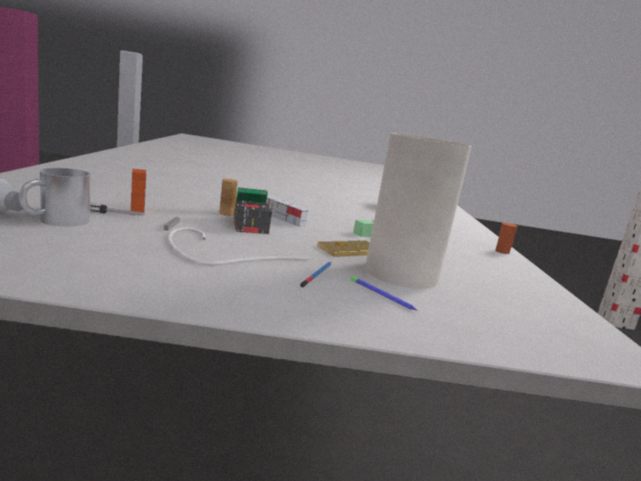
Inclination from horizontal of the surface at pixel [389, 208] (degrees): 90
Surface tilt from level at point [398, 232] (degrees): 90
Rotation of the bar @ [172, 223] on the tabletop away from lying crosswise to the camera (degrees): 89
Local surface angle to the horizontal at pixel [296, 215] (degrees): 90
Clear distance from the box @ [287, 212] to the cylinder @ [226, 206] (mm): 75
